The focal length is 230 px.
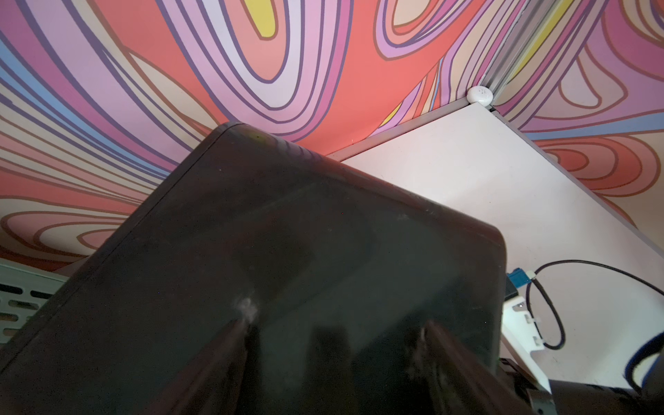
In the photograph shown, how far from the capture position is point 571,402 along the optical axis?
0.157 m

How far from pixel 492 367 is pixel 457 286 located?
1.11 inches

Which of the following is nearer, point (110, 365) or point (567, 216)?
point (110, 365)

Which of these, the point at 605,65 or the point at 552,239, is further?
the point at 605,65

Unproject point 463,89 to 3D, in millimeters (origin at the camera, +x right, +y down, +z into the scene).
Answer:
(280, -229, 496)

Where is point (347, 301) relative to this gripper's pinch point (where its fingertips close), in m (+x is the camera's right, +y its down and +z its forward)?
(0.006, -0.013, 0.000)

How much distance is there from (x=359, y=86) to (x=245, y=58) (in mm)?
171

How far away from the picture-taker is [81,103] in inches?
8.15

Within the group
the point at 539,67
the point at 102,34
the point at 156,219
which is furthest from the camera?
the point at 539,67

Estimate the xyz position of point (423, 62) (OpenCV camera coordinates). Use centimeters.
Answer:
(14.8, -21.7, 38.0)

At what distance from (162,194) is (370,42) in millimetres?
304

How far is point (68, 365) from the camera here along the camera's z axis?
0.091 meters

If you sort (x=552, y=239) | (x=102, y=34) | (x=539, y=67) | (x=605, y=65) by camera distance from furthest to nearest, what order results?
(x=539, y=67), (x=605, y=65), (x=552, y=239), (x=102, y=34)

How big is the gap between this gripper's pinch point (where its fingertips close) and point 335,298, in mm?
14

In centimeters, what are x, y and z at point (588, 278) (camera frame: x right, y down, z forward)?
(33.4, 9.1, 30.3)

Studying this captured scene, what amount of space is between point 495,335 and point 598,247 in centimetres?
38.5

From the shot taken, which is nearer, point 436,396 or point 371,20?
point 436,396

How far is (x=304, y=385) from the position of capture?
0.084 m

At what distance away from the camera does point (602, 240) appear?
1.086ft

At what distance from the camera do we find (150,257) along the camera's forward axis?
0.108m

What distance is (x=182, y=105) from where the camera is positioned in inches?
9.80

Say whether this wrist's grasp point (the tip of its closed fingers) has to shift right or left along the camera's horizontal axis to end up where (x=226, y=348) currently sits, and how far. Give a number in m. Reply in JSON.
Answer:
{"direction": "left", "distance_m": 0.036}

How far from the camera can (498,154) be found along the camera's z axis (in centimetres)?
40.7

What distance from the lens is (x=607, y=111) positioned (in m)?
0.378

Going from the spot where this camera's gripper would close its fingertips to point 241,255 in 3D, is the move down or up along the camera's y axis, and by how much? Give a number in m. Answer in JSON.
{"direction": "up", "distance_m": 0.028}

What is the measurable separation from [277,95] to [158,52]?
12.3 centimetres

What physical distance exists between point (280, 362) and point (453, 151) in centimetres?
42.1
